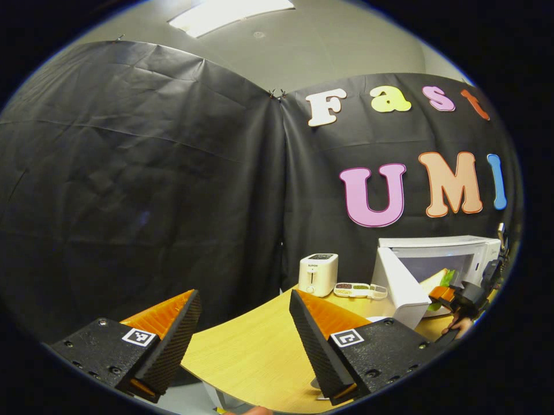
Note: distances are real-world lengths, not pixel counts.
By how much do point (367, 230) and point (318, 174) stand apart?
0.390 m

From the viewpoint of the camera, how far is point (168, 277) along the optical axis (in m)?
0.437

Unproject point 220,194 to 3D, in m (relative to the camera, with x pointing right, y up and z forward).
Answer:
(-0.199, 0.054, 0.634)

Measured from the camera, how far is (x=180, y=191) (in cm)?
50.7

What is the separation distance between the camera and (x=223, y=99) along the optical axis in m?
0.678

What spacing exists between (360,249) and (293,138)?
77.9cm

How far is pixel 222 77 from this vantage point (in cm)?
67.9

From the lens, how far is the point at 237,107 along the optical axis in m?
0.749

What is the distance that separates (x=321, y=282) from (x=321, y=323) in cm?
58.6

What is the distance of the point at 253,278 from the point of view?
74.5 centimetres

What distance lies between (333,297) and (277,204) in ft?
1.824

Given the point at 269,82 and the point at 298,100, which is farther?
the point at 269,82

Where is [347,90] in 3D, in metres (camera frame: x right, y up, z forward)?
(0.451, 0.772, 0.823)

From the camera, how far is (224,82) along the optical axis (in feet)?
2.263

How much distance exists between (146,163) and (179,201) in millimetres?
167

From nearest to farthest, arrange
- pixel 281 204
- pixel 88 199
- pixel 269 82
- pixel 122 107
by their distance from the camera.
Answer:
1. pixel 88 199
2. pixel 122 107
3. pixel 281 204
4. pixel 269 82

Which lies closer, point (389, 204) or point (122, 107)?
point (122, 107)

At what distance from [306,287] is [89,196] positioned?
30.02 inches

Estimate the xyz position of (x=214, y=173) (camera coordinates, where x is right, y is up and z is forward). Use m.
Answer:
(-0.220, 0.139, 0.619)

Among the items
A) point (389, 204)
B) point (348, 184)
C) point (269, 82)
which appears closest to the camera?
point (389, 204)

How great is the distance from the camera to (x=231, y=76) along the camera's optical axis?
0.734m

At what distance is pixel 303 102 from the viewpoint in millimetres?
1006

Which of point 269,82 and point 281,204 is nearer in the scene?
point 281,204
